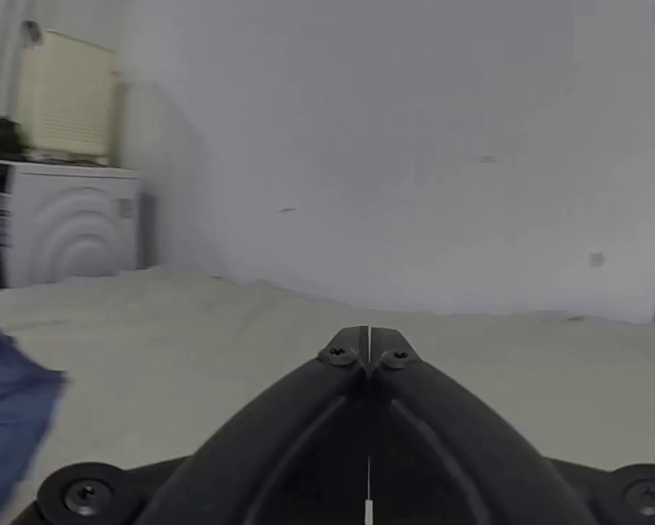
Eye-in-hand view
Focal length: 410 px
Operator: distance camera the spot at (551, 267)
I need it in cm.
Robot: 106.7 cm
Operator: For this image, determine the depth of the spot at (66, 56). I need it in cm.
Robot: 121.3 cm
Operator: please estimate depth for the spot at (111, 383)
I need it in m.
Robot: 0.605 m
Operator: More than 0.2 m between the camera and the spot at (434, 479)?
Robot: no
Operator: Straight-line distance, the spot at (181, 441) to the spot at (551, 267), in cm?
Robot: 102.8 cm
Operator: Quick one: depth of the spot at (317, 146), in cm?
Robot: 128.6 cm
